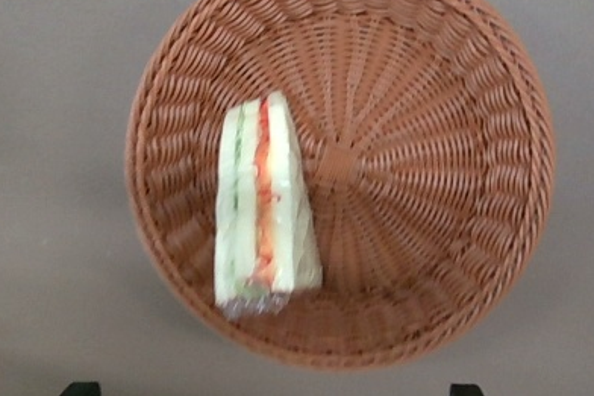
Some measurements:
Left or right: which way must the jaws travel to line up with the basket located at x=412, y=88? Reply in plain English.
I'd say right.

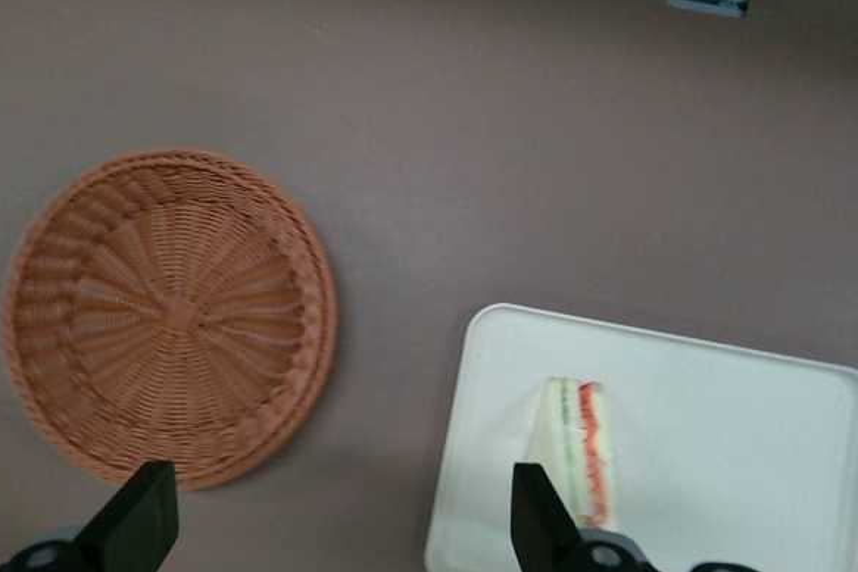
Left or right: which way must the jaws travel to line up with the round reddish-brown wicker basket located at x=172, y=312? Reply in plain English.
I'd say left.

